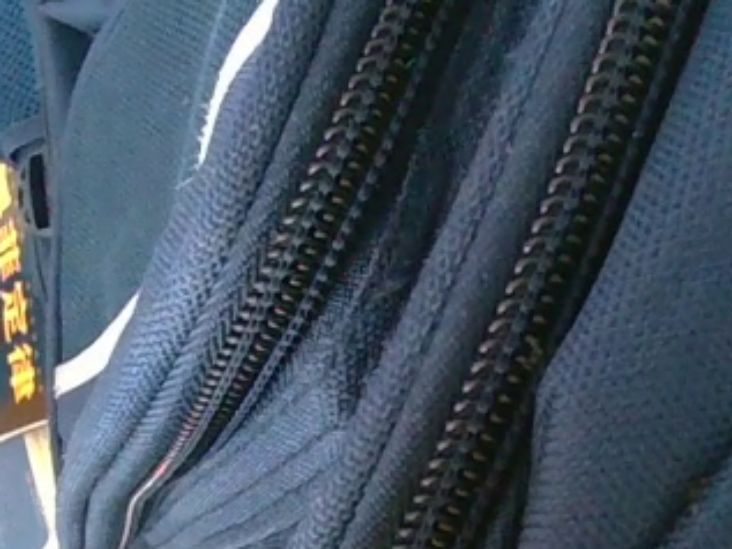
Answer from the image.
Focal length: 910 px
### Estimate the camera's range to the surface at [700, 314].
6.5 centimetres

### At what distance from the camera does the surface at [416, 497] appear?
7.4 centimetres

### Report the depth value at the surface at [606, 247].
6.9 centimetres

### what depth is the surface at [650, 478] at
6.6 centimetres

